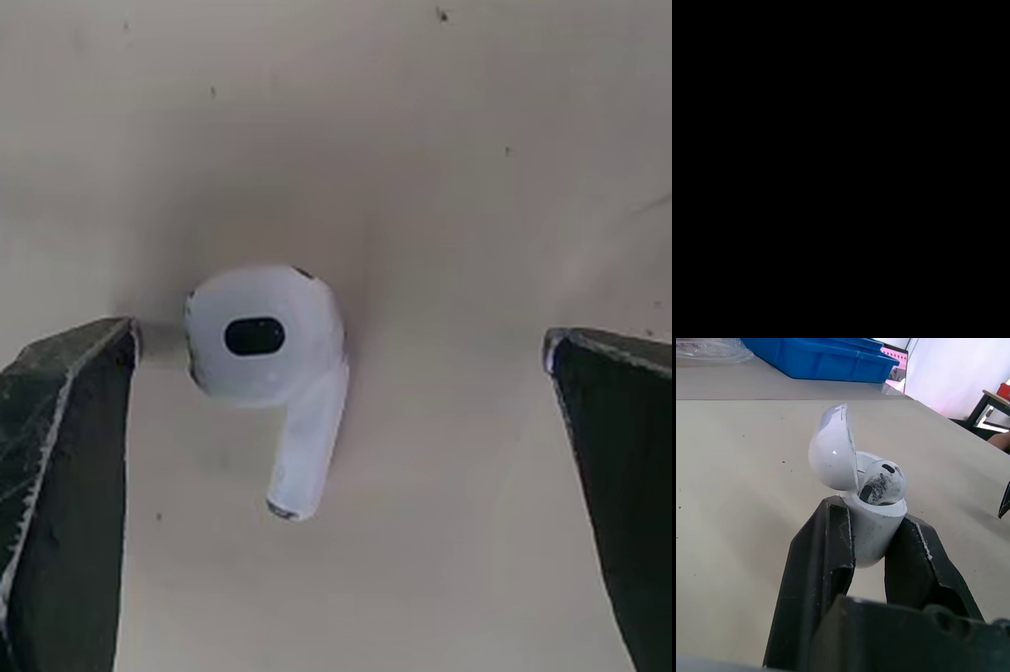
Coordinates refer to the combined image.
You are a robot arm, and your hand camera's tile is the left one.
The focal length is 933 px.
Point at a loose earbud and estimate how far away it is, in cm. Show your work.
Position in the image: (257, 336)
Edges: (218, 400), (348, 382)
Apparent size = √((348 − 218)² + (400 − 382)²) = 131 px
Real size ≈ 1.5 cm
Distance = focal length × real size / apparent size = 933 × 1.5 / 131 = 10.7 cm
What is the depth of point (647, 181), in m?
0.10
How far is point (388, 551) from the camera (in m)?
0.11
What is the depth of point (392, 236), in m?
0.10
